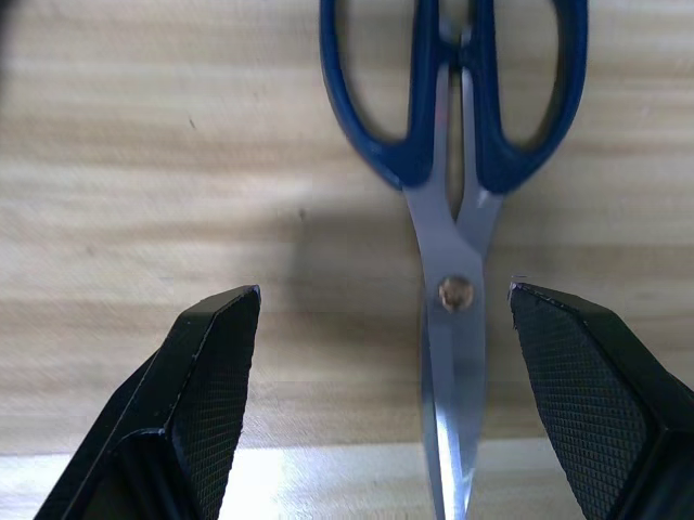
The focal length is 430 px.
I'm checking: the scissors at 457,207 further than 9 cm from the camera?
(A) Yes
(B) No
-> A
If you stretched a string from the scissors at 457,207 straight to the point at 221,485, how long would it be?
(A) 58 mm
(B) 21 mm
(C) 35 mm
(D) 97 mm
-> D
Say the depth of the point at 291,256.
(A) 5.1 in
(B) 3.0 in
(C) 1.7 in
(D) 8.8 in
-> A
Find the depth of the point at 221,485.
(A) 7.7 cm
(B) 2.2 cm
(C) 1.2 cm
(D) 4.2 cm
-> A
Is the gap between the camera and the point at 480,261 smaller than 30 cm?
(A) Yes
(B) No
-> A
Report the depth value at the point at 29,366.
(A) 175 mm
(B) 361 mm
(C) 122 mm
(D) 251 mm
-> C
